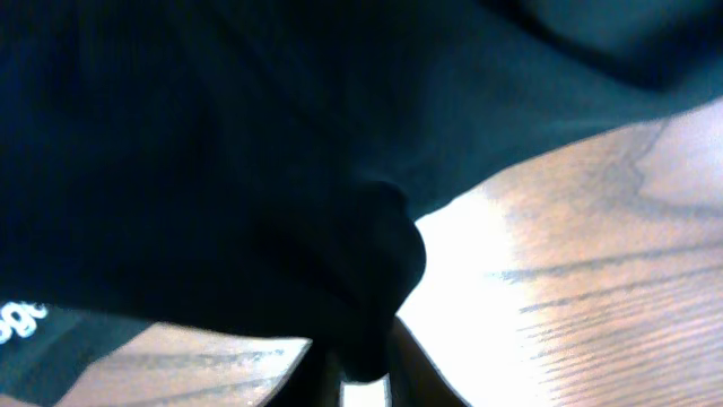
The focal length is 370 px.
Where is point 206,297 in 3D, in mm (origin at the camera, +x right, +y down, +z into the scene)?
(-49, 29, 113)

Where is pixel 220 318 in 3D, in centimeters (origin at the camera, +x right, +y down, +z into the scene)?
(-4.7, 3.7, 11.9)

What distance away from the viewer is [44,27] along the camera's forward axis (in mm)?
86

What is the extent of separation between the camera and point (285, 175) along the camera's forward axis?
108mm

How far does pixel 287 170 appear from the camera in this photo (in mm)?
108

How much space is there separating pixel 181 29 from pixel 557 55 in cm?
10.2

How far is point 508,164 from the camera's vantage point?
116 mm

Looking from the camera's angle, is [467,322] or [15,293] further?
[467,322]

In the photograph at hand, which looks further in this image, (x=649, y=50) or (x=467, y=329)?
(x=467, y=329)

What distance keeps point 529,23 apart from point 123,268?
0.438ft

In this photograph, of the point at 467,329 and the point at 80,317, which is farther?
the point at 467,329

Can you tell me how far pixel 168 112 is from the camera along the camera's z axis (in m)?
0.098

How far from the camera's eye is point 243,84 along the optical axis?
9.8cm

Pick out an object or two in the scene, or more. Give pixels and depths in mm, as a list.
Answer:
- black fabric (373, 284): 115 mm

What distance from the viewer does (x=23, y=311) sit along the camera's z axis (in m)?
0.101

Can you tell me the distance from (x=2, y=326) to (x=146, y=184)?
0.182ft

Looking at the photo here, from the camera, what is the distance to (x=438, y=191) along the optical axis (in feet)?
0.381

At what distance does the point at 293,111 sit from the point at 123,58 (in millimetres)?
44
